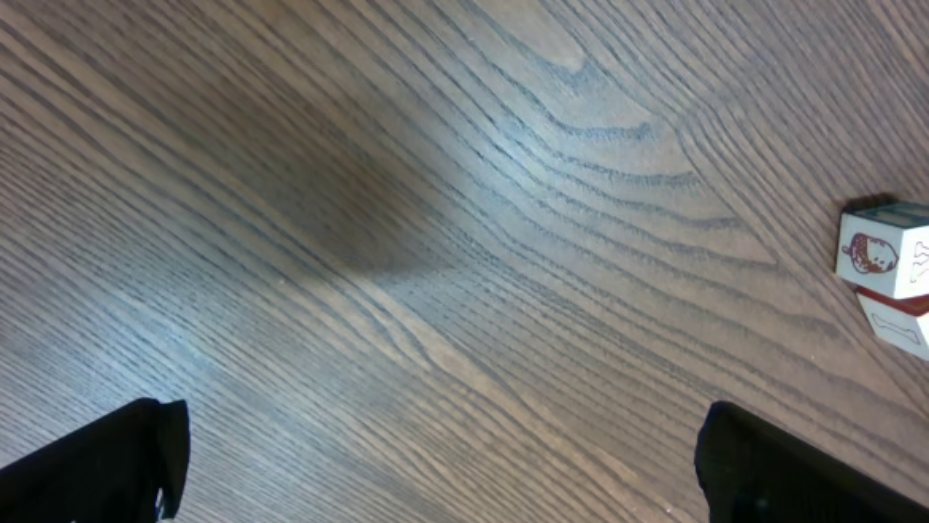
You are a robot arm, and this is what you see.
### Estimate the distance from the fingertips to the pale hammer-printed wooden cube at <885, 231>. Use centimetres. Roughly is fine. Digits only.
23

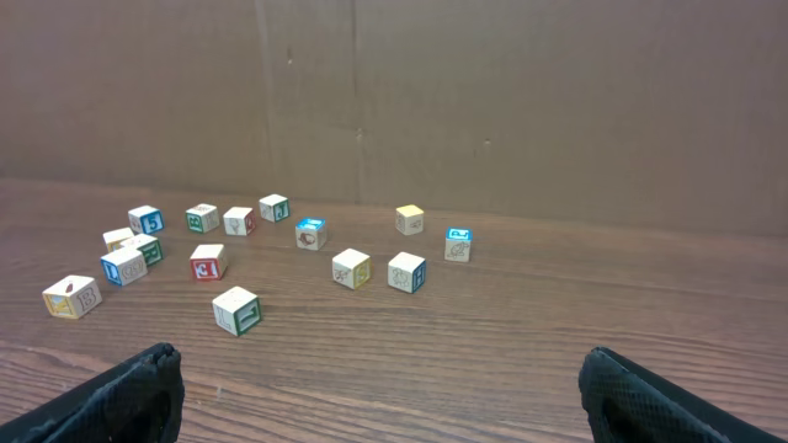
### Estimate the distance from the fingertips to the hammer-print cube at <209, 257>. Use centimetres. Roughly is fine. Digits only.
40

